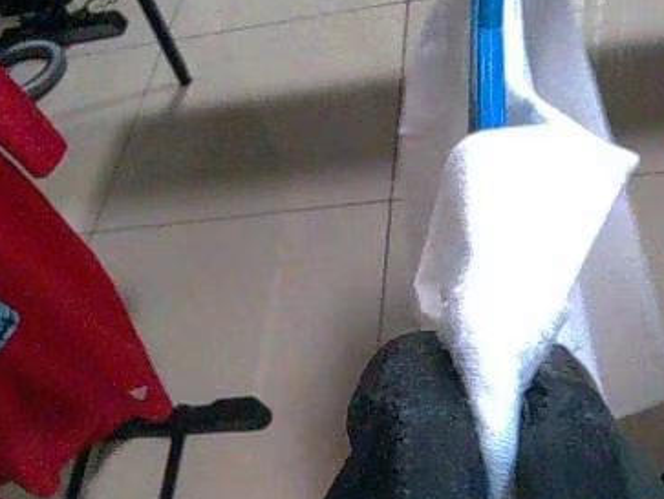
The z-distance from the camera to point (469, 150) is 0.088 meters.
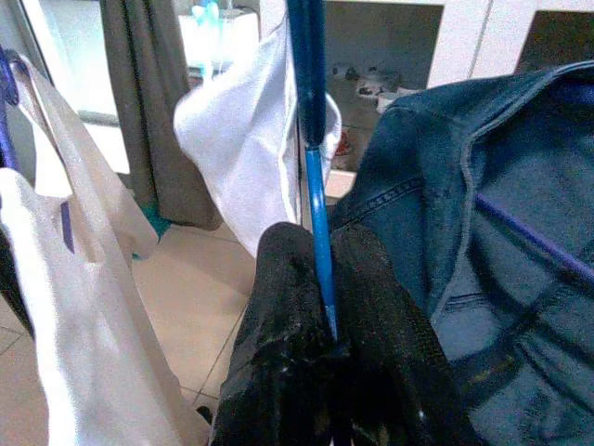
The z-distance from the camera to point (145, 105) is 1.153 meters.
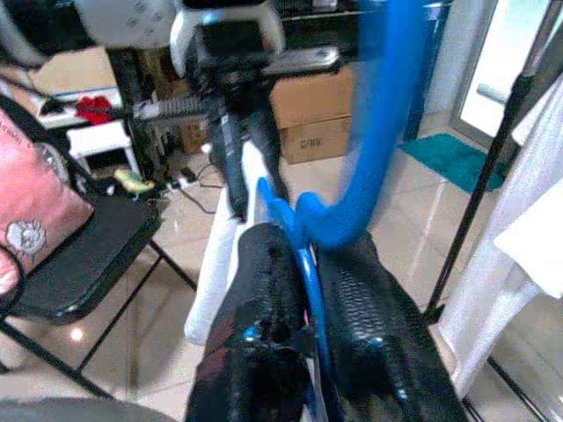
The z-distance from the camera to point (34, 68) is 0.276 meters.
